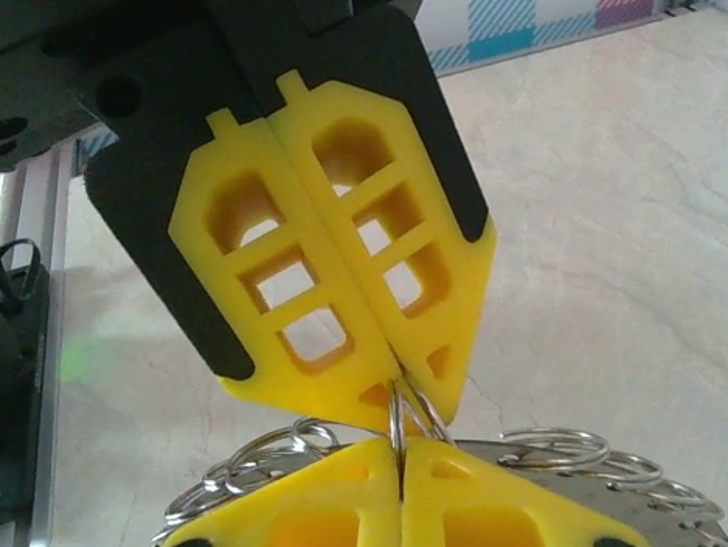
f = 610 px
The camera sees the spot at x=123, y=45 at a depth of 85 mm.
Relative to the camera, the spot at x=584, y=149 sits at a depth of 490 mm.
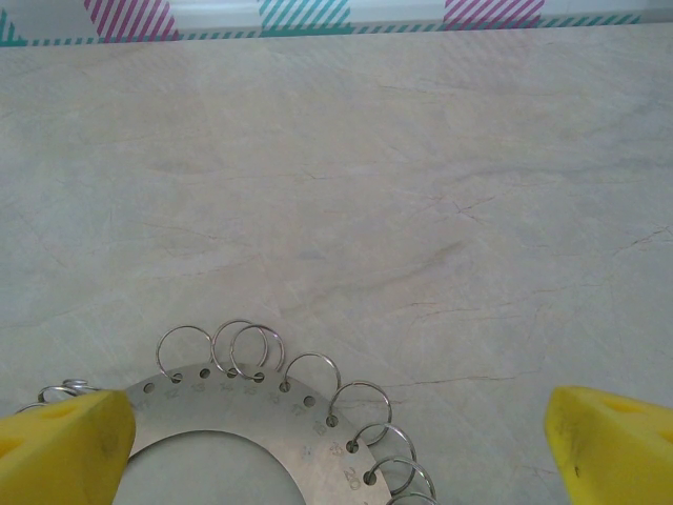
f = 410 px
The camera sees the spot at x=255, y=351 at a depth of 176 mm.
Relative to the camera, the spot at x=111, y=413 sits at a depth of 87 mm.
